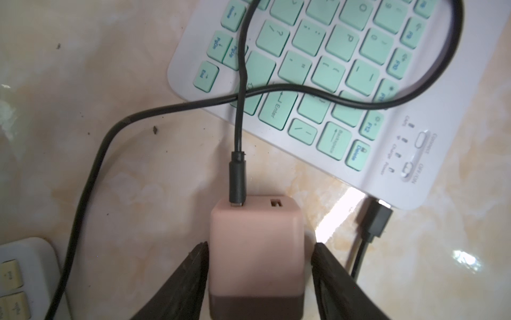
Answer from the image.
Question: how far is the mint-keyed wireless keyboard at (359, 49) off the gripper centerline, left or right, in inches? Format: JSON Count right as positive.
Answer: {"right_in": 2.2}

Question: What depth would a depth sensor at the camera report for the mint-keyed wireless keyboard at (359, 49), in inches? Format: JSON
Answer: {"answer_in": 3.8}

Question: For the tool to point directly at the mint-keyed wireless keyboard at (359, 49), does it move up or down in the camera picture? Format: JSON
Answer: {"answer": "up"}

